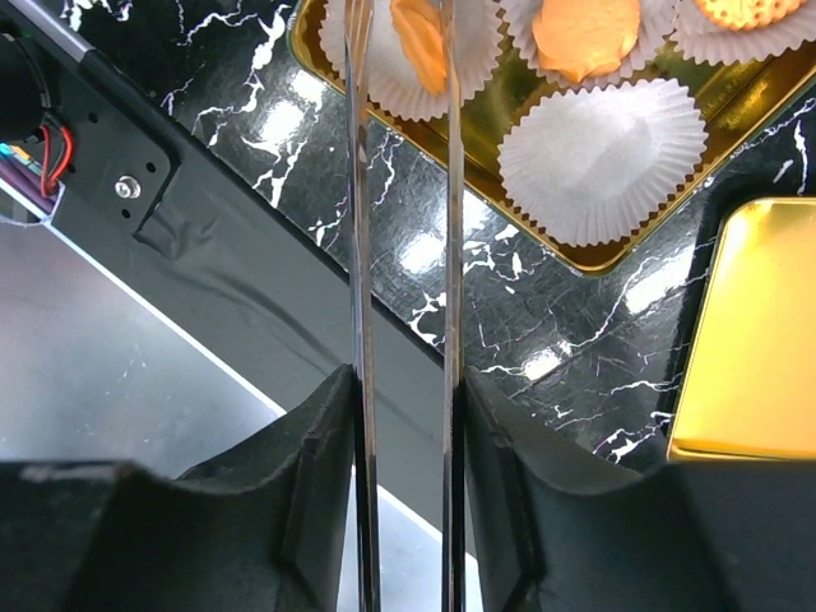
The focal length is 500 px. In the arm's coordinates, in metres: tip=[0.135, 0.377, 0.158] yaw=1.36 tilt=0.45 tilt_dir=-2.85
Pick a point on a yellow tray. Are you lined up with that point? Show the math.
Yellow tray: pixel (737, 96)
Going straight down, the gripper lands at: (470, 227)
Error right in the image ≈ 0.108 m
Error up in the image ≈ 0.071 m
Image right, in the arm's axes = (cos(yaw), sin(yaw)) = (cos(1.36), sin(1.36)) = (0.209, 0.978)
Image up, in the arm's axes = (-sin(yaw), cos(yaw)) = (-0.978, 0.209)
Move = error right × image right + error up × image up = 0.108 × (0.209, 0.978) + 0.071 × (-0.978, 0.209) = (-0.047, 0.120) m
Target = tip + move = (0.135, 0.377) + (-0.047, 0.120) = (0.088, 0.497) m
Length of the move = √((-0.047)² + 0.120²) = 0.129 m
Lined up (within 0.02 m)? 0.129 ≥ 0.02, so no
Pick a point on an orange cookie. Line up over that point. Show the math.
Orange cookie: pixel (584, 37)
Going straight down, the gripper lands at: (470, 227)
Error right in the image ≈ 0.046 m
Error up in the image ≈ 0.093 m
Image right, in the arm's axes = (cos(yaw), sin(yaw)) = (cos(1.36), sin(1.36)) = (0.209, 0.978)
Image up, in the arm's axes = (-sin(yaw), cos(yaw)) = (-0.978, 0.209)
Move = error right × image right + error up × image up = 0.046 × (0.209, 0.978) + 0.093 × (-0.978, 0.209) = (-0.081, 0.064) m
Target = tip + move = (0.135, 0.377) + (-0.081, 0.064) = (0.054, 0.441) m
Length of the move = √((-0.081)² + 0.064²) = 0.103 m
Lined up already (within 0.02 m)? 0.103 ≥ 0.02, so no
